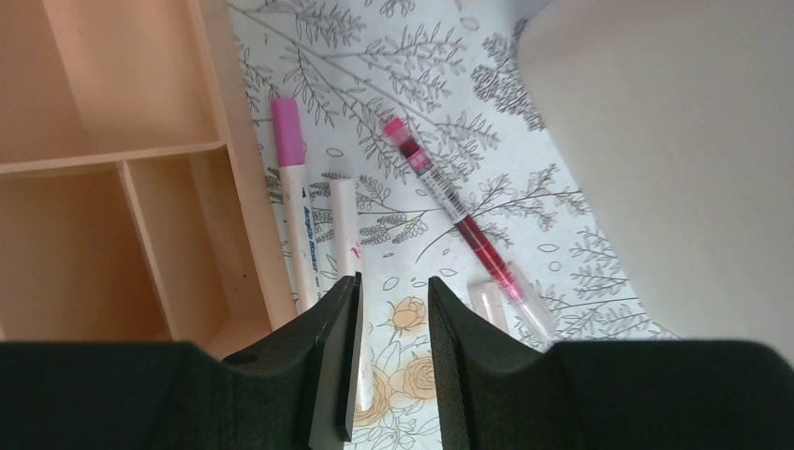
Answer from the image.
[request] If the picture were gradually cropped from its left side, which of the white marker at (x=285, y=107) or the red pen at (x=520, y=291) would survive longer?
[reply] The red pen.
[request] In image pixel coordinates, with x growing rightward, does the white marker at (x=285, y=107) have a smaller x value than the red pen at (x=520, y=291)?
[reply] Yes.
[request] If this photo were flipped upside down, would the red pen at (x=520, y=291) appear below the white marker at (x=285, y=107)?
[reply] No.
[request] A horizontal line sweeps down the photo from the top edge. Which of the red pen at (x=520, y=291) or the white marker at (x=285, y=107) does it touch first?
[reply] The white marker.
